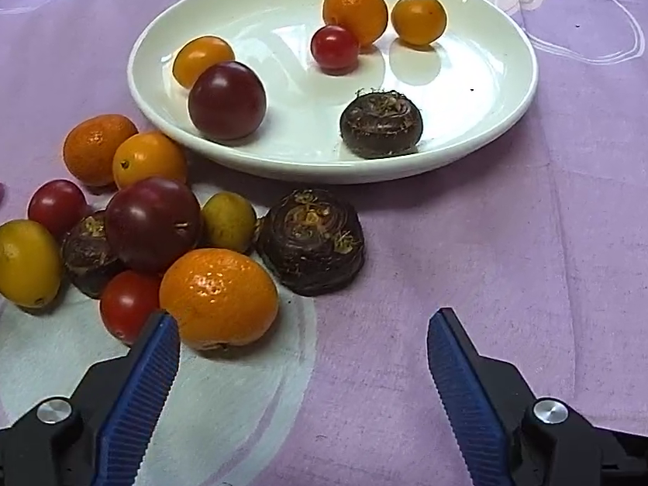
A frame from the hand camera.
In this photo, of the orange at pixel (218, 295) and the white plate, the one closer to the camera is the orange.
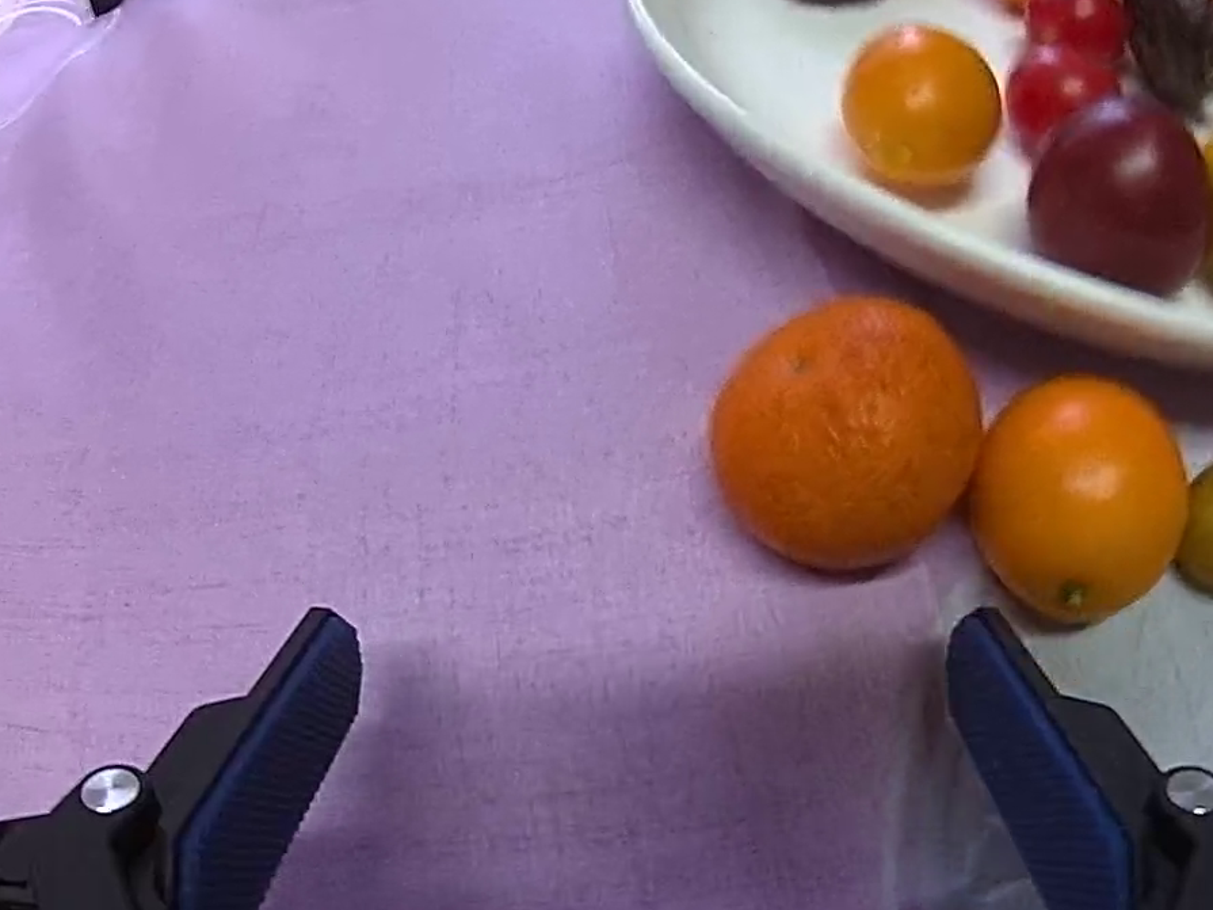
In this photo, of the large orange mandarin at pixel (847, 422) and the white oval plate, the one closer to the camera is the large orange mandarin.
